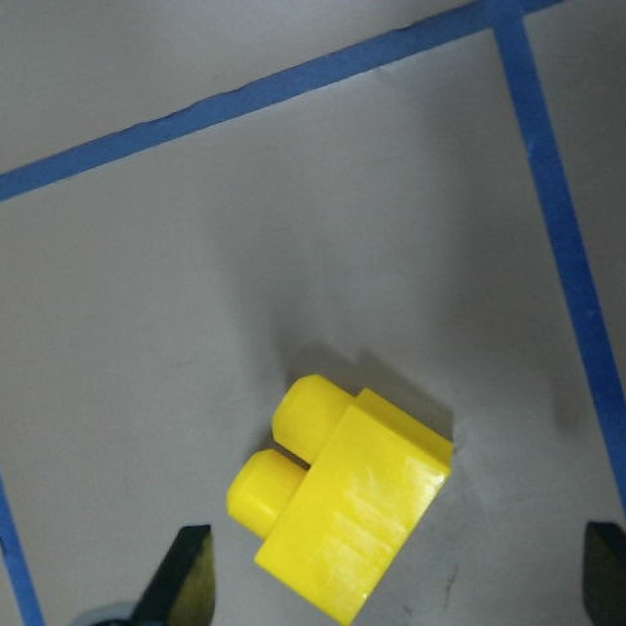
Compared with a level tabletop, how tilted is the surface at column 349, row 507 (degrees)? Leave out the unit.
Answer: 3
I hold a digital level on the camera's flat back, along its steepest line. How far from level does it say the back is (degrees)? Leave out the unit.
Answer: 12
